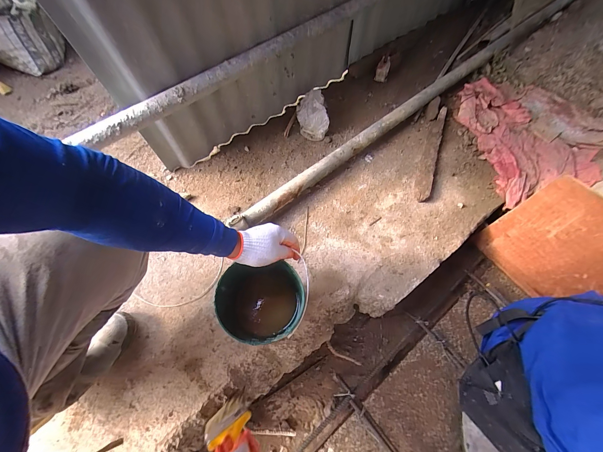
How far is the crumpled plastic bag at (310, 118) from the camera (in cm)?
90.4
